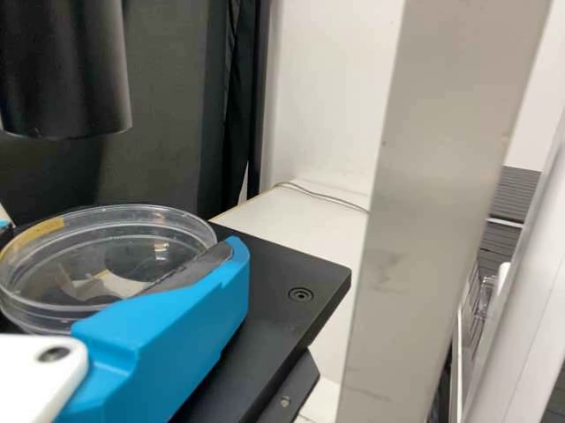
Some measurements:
Estimate the camera's range to the surface at column 525, row 249. [metres] Return JSON.
=> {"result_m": 0.14}
Depth to the surface at column 516, row 313, please. [metres] Return JSON.
=> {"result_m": 0.14}
0.08 m: is the surface at column 533, row 230 farther than that from the camera? Return JSON.
=> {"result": true}
Looking at this photo, what's the depth of the surface at column 550, row 292 (metres)? Return JSON.
=> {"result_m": 0.13}
